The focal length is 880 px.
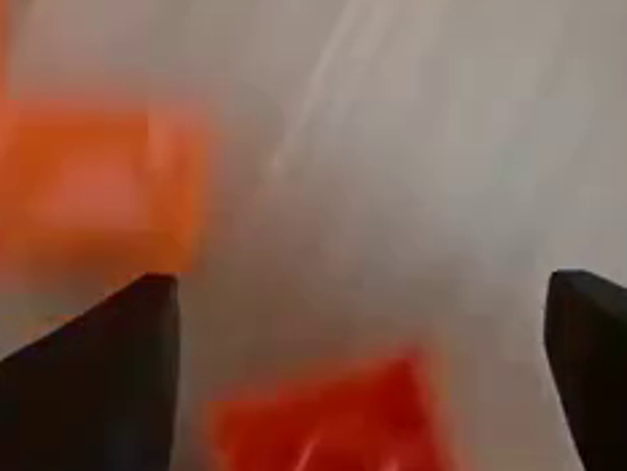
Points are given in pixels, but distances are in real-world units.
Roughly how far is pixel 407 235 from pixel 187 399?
4.2 cm

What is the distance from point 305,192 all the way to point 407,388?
1.36 inches

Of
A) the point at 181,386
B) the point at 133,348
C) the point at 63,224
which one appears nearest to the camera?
the point at 133,348

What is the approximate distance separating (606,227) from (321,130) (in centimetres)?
4.8

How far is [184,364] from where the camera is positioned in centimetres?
13.5

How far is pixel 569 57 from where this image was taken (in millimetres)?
140

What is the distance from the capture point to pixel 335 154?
137mm

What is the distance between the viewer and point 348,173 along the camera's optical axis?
137 mm

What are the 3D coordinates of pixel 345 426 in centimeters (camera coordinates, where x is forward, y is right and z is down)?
(12.0, 0.4, 2.5)

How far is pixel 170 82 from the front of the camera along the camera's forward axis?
0.135 m

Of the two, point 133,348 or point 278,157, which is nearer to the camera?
point 133,348

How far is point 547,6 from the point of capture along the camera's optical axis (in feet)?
0.458

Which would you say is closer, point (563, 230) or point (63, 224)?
point (63, 224)

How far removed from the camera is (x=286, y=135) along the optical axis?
5.37 inches

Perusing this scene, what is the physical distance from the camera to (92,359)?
0.257 ft

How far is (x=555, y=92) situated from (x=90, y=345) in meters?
0.089

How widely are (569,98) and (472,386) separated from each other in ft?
0.158

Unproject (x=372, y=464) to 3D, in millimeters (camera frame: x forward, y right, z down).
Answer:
(119, 8, 30)

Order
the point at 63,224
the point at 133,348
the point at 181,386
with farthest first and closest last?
the point at 181,386, the point at 63,224, the point at 133,348

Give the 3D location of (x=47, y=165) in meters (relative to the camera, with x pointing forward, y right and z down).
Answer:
(0.106, -0.033, -0.009)

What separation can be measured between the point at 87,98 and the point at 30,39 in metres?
0.013

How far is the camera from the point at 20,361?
0.256 feet

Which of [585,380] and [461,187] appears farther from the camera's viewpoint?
[461,187]
